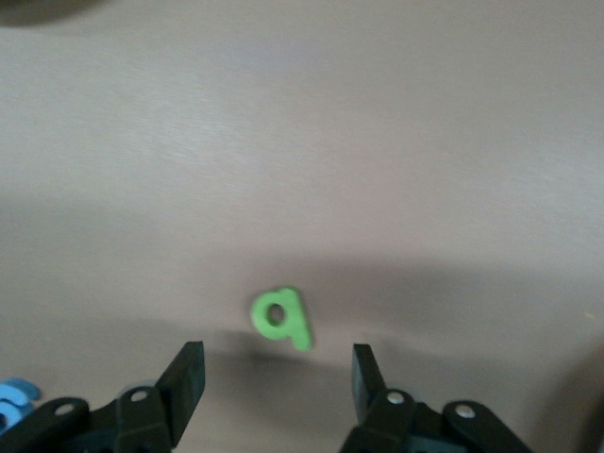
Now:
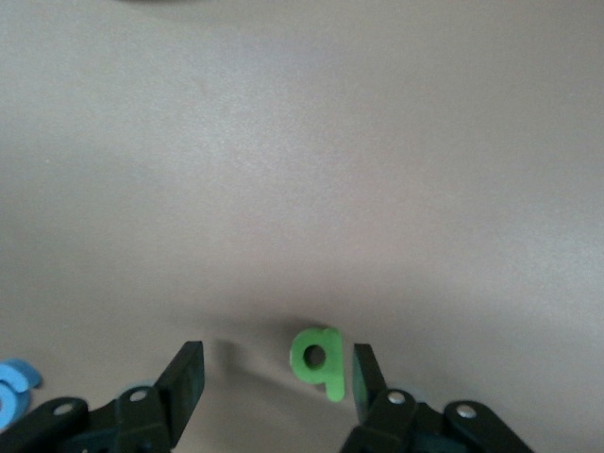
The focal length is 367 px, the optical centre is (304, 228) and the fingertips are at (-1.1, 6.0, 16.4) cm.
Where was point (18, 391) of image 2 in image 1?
[19, 405]
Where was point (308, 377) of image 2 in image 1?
[272, 333]
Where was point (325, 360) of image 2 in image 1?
[287, 316]
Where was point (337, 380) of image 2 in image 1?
[301, 332]
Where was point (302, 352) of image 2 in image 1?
[263, 312]
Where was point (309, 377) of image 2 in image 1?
[273, 333]
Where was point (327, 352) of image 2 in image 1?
[287, 309]
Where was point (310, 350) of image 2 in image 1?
[271, 309]
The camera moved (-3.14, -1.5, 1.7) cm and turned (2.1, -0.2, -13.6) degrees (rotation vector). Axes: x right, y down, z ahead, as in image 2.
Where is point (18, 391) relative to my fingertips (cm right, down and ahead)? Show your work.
In image 1: (19, 405)
Lens distortion: small
With the camera's turn undone = (19, 405) rotated by (-2.1, 0.2, 13.6) degrees = (-19, 348)
Shift in y = 348 - 391 = -43 px
Pixels from centre = 348 - 228 = 120 px
Depth = (focal length × move down - pixels from centre × move ahead) / shift = (367 × (-1.5) - 120 × 1.7) / (-43) = (-550.5 - 204) / (-43) = -754.5 / (-43) = 17.5 cm
Right of the camera ≈ -13.8 cm
Down from the camera ≈ 7.9 cm
Offset = (right, down, depth) - fingertips = (-13.8, 7.9, 17.5) - (-1.1, 6.0, 16.4) = (-12.7, 1.9, 1.1) cm
Is that point where the fingertips would close? no
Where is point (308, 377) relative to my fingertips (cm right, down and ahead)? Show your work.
In image 1: (272, 333)
Lens distortion: small
With the camera's turn undone = (272, 333) rotated by (-2.1, 0.2, 13.6) degrees = (247, 337)
Shift in x = 247 - 308 = -61 px
Pixels from centre = 247 - 304 = -57 px
Depth = (focal length × move right - pixels from centre × move ahead) / shift = (367 × (-3.14) - (-57) × 1.7) / (-61) = (-1152.38 - (-96.9)) / (-61) = -1055.48 / (-61) = 17.3 cm
Right of the camera = (x - centre x) × depth / focal length = (308 - 304) × 17.3 / 367 = 0.2 cm
Down from the camera = (y - centre y) × depth / focal length = (377 - 228) × 17.3 / 367 = 7.0 cm
Offset = (right, down, depth) - fingertips = (0.2, 7.0, 17.3) - (-1.1, 6.0, 16.4) = (1.3, 1.0, 0.9) cm
Is that point where the fingertips would close? maybe
